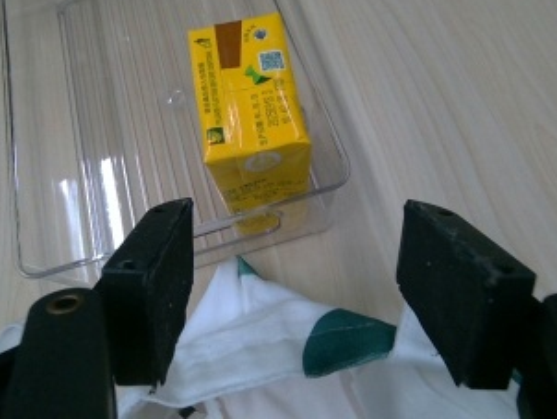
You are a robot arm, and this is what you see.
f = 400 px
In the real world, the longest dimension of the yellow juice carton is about 0.080 meters.
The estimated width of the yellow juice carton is 0.037 meters.
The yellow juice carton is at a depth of 0.148 meters.
